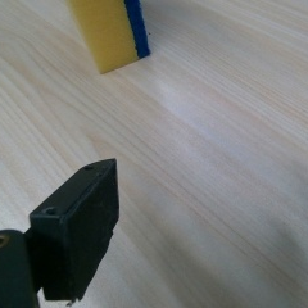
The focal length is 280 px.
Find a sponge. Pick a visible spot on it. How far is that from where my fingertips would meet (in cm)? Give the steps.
Where the fingertips would meet: pixel (215, 169), depth ≈ 11.2 cm
Sponge: pixel (110, 32), depth ≈ 14.9 cm
Forward = object depth − fingertip depth = 14.9 − 11.2 = 3.7 cm
Right of the fingertips ≈ -5.3 cm
Down from the fingertips ≈ -7.1 cm
Straight-line distance = √(forward² + right² + down²) = √(3.7² + (-5.3)² + (-7.1)²) = 9.6 cm
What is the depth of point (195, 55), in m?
0.17
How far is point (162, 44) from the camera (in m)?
0.18
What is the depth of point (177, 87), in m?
0.16
